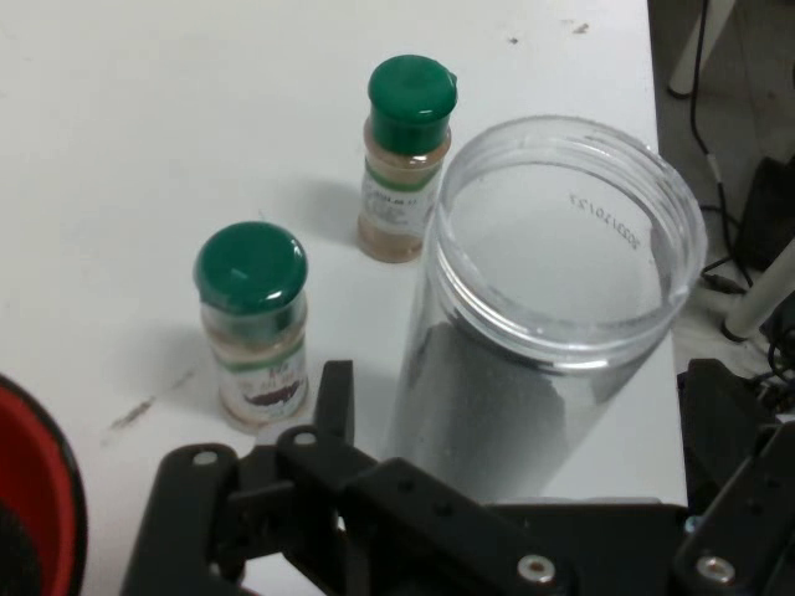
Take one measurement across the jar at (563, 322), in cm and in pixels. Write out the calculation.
True size: about 5.9 cm
Opposite edges: (422, 255), (645, 362)
Size in pixels = sqrt((645 - 422)^2 + (362 - 255)^2) = 247 px
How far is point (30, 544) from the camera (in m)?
0.284
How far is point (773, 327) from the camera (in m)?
0.977
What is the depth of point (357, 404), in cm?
33.5
